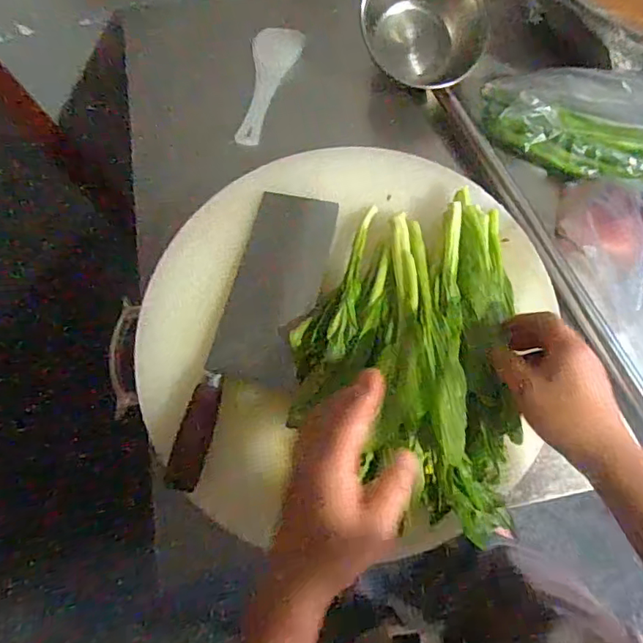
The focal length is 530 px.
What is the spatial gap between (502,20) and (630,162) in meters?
0.27

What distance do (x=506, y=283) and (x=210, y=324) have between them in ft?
0.98

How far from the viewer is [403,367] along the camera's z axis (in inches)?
17.73

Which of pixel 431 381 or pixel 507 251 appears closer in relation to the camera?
pixel 431 381

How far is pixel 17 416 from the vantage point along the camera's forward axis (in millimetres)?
419

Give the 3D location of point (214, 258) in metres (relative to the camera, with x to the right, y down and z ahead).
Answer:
(-0.111, -0.066, 0.562)

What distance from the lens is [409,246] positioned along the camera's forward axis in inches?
20.30

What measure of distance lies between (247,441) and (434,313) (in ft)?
0.70

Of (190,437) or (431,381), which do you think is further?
(190,437)

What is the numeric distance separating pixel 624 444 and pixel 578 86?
43.0 cm

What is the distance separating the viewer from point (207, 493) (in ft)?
1.64

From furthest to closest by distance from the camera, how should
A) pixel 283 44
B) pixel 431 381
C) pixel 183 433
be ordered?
pixel 283 44 > pixel 183 433 > pixel 431 381

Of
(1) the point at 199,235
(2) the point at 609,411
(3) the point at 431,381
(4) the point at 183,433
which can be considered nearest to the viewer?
(2) the point at 609,411

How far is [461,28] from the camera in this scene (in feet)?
2.15

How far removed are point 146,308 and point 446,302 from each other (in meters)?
0.30

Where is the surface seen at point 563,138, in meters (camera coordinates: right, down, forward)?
(0.284, -0.215, 0.595)

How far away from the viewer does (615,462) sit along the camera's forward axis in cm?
37.6

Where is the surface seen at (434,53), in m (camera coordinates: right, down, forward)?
(0.151, -0.358, 0.679)

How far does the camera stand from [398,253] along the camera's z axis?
0.52 meters

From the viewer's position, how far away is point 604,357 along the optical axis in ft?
1.76

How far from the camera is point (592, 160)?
59.1cm

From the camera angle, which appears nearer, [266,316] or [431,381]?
[431,381]

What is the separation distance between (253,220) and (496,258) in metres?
0.26
